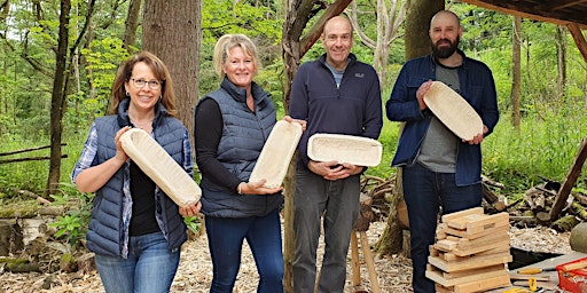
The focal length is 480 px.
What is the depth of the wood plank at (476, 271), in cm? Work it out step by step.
Edge pixels: (440, 275), (505, 268)
True size ≈ 34.0 cm
Size in pixels = √((505 − 440)² + (275 − 268)²) = 65 px
Depth = focal length × true size / size in pixels = 480 × 34.0 / 65 = 251.1 cm
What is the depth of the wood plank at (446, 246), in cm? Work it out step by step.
Edge pixels: (434, 244), (455, 249)
True size ≈ 10.8 cm
Size in pixels = √((455 − 434)² + (249 − 244)²) = 22 px
Depth = focal length × true size / size in pixels = 480 × 10.8 / 22 = 235.6 cm
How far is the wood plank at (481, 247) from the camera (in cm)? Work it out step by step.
Edge pixels: (450, 252), (509, 237)
True size ≈ 30.8 cm
Size in pixels = √((509 − 450)² + (252 − 237)²) = 61 px
Depth = focal length × true size / size in pixels = 480 × 30.8 / 61 = 242.4 cm
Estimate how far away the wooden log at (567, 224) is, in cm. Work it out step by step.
Edge pixels: (555, 230), (577, 217)
True size ≈ 29.4 cm
Size in pixels = √((577 − 555)² + (230 − 217)²) = 26 px
Depth = focal length × true size / size in pixels = 480 × 29.4 / 26 = 542.8 cm
